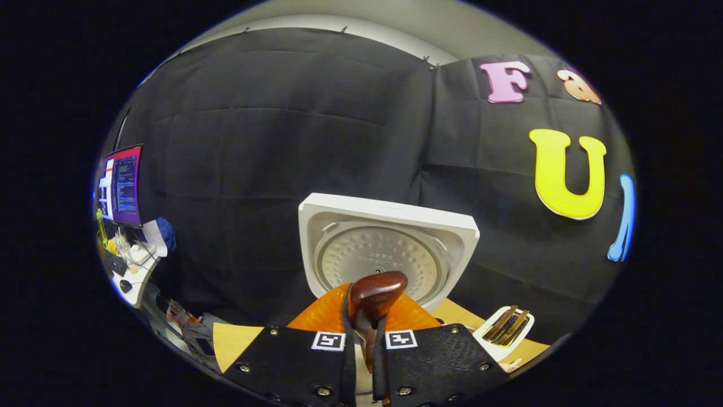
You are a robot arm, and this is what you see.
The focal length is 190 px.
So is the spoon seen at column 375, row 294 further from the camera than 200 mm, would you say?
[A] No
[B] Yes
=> A
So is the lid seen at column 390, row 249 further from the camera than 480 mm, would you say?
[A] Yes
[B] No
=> B
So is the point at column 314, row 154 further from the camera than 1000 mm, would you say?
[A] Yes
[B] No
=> B
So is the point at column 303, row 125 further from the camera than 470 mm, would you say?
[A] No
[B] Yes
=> B
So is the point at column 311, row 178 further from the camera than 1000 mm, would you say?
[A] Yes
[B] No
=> B
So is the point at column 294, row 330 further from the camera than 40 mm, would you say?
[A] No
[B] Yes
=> B
